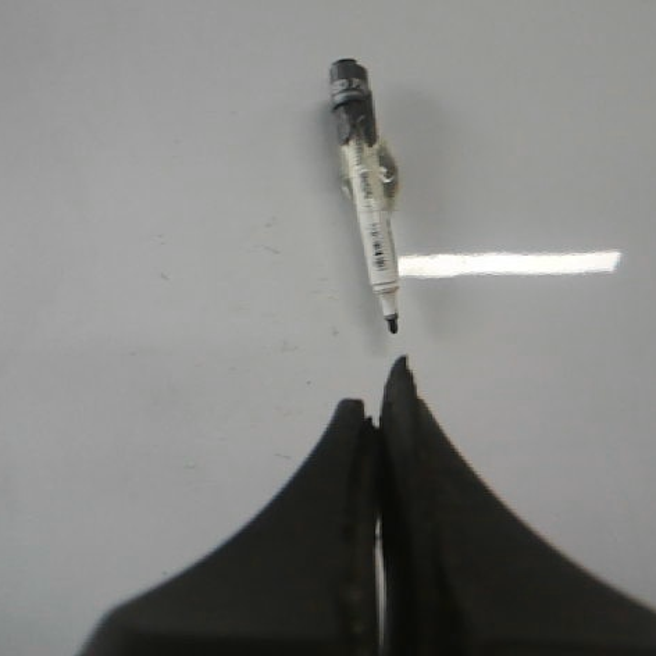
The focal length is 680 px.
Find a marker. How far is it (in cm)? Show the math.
Pixel: (366, 161)
Edge pixels: (350, 59), (395, 330)
Size in the image = √((395 - 350)² + (330 - 59)²) = 275 px
True size ≈ 13.4 cm
Depth = focal length × true size / size in the image = 680 × 13.4 / 275 = 33.1 cm
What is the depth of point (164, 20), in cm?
35.0
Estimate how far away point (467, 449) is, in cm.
36.0
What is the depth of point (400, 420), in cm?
11.1
